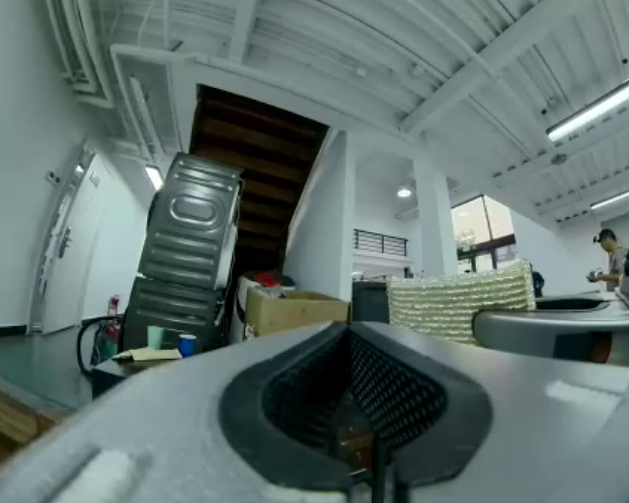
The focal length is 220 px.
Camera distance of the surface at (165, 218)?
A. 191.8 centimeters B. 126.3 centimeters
B. 126.3 centimeters
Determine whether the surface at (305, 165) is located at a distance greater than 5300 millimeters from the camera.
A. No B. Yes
A. No
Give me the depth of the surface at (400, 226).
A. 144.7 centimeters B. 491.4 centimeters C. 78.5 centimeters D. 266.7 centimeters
B. 491.4 centimeters
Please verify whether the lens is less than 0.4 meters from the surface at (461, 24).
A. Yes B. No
B. No
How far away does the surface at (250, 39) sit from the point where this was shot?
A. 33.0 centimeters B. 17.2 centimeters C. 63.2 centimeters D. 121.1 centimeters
D. 121.1 centimeters
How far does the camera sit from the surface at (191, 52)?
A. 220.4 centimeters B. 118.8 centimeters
B. 118.8 centimeters
